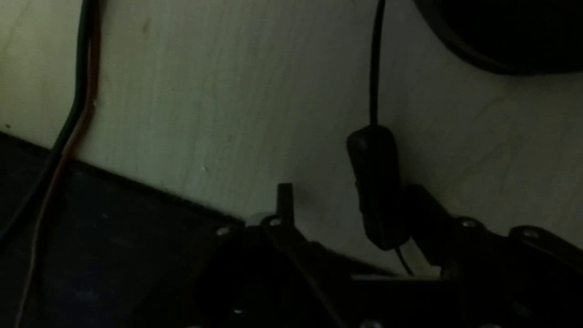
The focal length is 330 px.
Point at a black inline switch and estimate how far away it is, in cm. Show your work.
Position in the image: (371, 146)
Edges: (367, 126), (392, 248)
Apparent size = √((392 - 367)² + (248 - 126)²) = 125 px
Real size ≈ 6.0 cm
Depth = focal length × real size / apparent size = 330 × 6.0 / 125 = 15.8 cm
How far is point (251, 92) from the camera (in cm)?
15.2
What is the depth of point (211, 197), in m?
0.17
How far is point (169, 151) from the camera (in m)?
0.17
